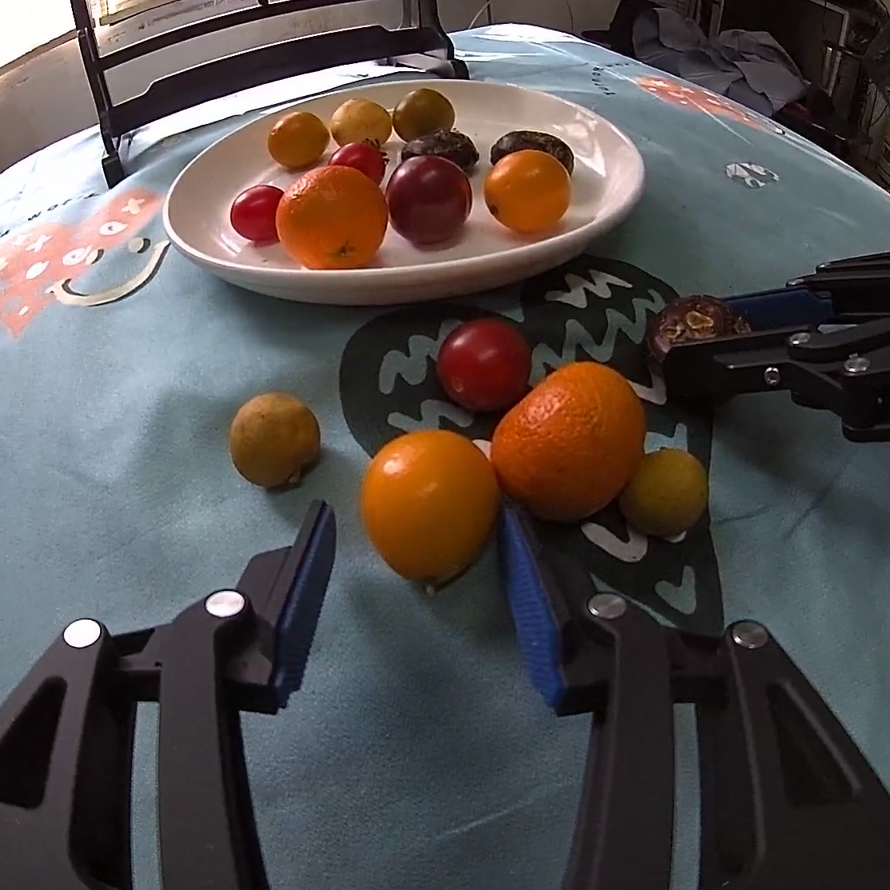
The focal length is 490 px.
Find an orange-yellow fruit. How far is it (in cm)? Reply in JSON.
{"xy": [567, 447], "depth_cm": 11.3}
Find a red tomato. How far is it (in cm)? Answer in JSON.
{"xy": [483, 361], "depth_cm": 14.8}
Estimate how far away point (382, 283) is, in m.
0.16
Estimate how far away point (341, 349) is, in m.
0.17
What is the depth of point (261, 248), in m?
0.23
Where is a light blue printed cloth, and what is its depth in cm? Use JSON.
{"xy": [29, 469], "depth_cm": 14.4}
